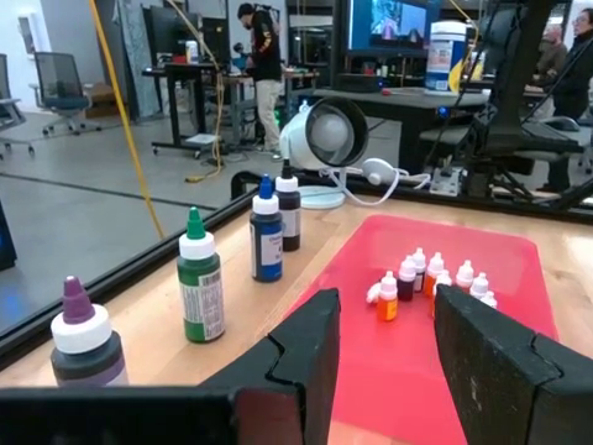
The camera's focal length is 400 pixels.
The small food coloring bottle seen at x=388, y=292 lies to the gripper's right.
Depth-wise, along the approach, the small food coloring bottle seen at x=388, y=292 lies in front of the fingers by 24.0 centimeters.
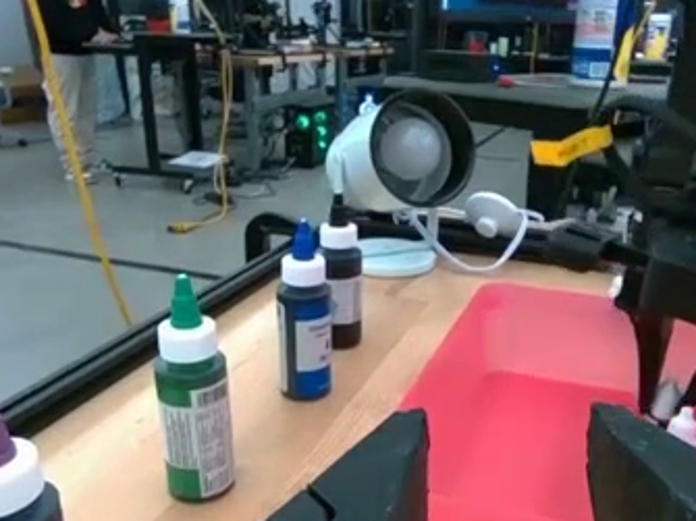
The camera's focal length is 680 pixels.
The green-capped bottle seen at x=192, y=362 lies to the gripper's left.
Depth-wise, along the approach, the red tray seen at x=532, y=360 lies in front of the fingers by 33.9 centimeters.
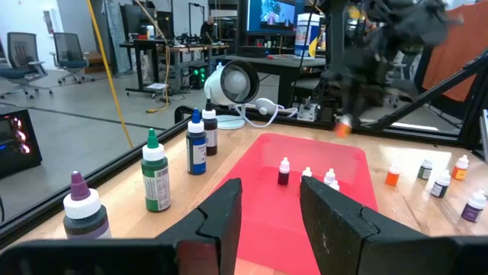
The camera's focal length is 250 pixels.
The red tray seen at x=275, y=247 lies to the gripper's right.
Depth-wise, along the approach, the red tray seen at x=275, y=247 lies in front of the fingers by 11.2 centimeters.
